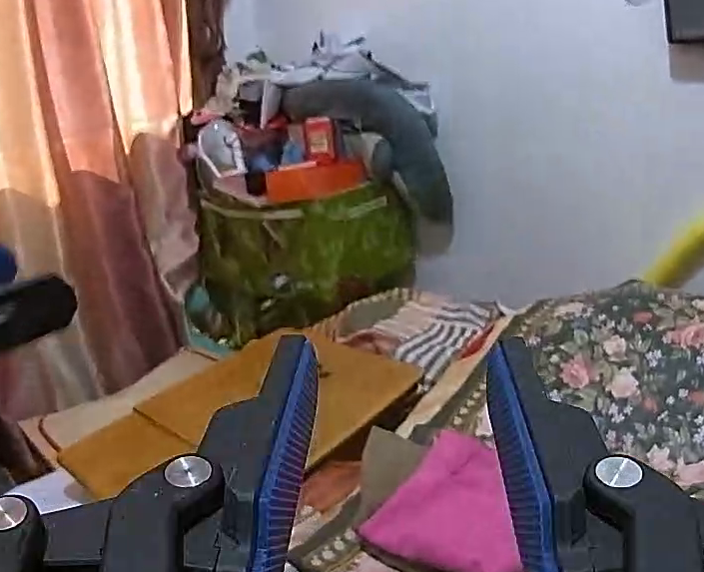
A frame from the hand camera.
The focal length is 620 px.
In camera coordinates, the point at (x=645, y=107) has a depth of one hundred forty centimetres.
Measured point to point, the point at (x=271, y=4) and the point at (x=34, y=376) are one hundred fifty-five centimetres apart.
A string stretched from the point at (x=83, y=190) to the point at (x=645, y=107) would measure one hundred fifty-eight centimetres.
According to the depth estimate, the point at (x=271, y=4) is two hundred fourteen centimetres from the camera.
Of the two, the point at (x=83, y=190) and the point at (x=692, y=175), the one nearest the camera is the point at (x=692, y=175).
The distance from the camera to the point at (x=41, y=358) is one hundred fifty-seven centimetres.
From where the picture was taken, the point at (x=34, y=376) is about one hundred fifty-seven centimetres away.
